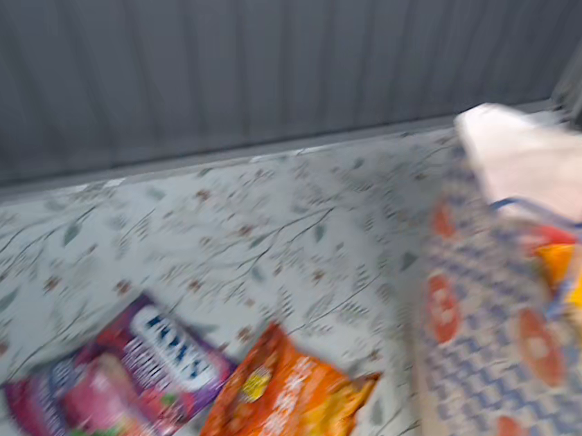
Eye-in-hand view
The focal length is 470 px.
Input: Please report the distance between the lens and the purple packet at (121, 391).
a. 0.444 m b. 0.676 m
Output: a.
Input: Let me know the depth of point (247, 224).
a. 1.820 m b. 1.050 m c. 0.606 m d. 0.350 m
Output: c.
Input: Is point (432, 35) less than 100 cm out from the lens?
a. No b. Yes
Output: b.
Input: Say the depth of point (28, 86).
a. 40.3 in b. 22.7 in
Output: b.
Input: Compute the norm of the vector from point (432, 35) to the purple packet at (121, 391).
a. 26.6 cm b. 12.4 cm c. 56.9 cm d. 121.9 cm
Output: c.
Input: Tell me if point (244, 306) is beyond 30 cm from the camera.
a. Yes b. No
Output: a.
